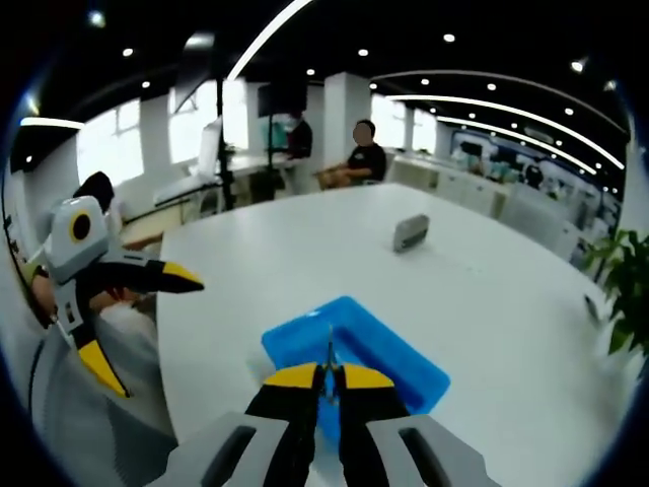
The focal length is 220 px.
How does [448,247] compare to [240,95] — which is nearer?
[448,247]

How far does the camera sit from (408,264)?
0.43m

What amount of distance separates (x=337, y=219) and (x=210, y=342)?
0.48m

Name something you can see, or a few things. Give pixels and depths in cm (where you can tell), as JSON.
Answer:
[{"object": "container", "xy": [390, 359], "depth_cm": 21.9}, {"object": "tweezers", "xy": [330, 357]}]

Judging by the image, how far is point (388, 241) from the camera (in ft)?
1.68

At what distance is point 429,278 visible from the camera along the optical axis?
1.273ft

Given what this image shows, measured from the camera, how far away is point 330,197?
0.82 m

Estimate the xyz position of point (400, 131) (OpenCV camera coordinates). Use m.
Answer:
(1.806, -3.176, 4.459)

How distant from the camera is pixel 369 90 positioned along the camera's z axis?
309.0cm

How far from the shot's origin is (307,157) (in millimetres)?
2254

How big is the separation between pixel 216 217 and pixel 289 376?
2.266 ft

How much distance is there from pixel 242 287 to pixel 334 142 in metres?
3.93

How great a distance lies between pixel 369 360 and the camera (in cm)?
23.7

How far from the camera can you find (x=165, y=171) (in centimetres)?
278.2

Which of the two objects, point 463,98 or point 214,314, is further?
point 463,98

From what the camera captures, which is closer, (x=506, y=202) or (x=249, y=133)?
(x=506, y=202)

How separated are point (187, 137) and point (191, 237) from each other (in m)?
3.66

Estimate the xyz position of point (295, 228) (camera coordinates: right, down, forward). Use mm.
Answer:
(-84, -81, 564)
